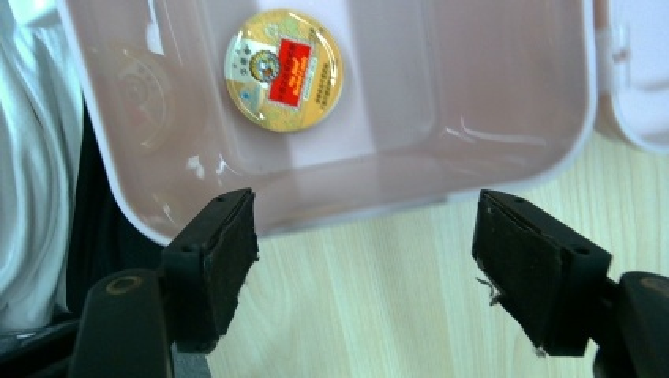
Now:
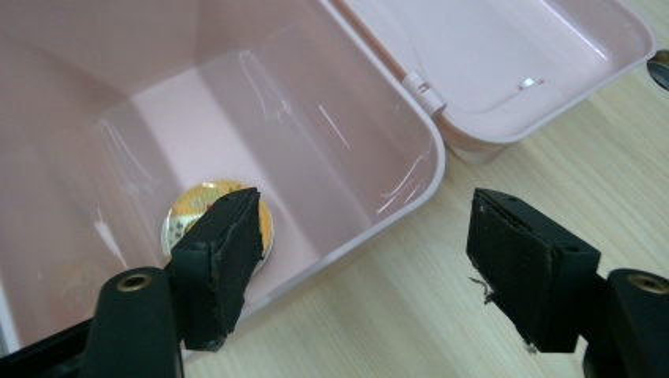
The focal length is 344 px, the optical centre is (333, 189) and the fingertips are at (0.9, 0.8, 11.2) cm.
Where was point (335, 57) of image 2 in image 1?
out of view
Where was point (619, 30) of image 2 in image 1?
out of view
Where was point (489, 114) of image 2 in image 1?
[653, 97]
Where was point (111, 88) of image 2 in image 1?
out of view
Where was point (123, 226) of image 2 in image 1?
[186, 21]
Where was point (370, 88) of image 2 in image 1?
[547, 13]
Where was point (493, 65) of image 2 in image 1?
out of view
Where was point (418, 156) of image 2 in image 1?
[538, 137]
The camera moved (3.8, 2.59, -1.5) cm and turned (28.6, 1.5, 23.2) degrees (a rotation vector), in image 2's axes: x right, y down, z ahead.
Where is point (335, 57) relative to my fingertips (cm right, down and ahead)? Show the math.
Same point in image 1: out of view, so can't triangulate
Estimated depth: about 17.6 cm
Right of the camera = (x - centre x) * depth / focal length = (335 - 333) * 17.6 / 344 = 0.1 cm
Down from the camera = (y - centre y) * depth / focal length = (57 - 189) * 17.6 / 344 = -6.8 cm
Offset = (right, down, depth) - fingertips = (0.1, -6.8, 17.6) - (0.9, 0.8, 11.2) = (-0.8, -7.6, 6.4) cm
Between the fingers? no
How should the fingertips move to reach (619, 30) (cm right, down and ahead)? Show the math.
Same point in image 1: out of view, so can't triangulate
Estimated depth: about 20.1 cm
Right of the camera: about 16.9 cm
Down from the camera: about -9.4 cm
Offset = (right, down, depth) - fingertips = (16.9, -9.4, 20.1) - (0.9, 0.8, 11.2) = (16.0, -10.2, 8.9) cm
Between the fingers? no
